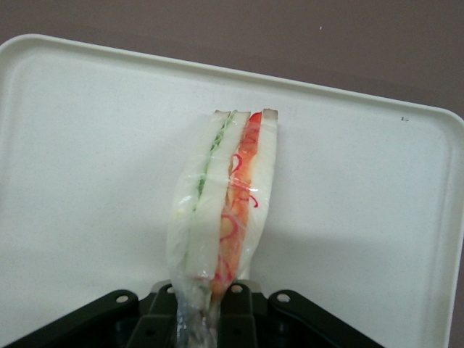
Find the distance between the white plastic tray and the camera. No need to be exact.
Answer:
9 inches
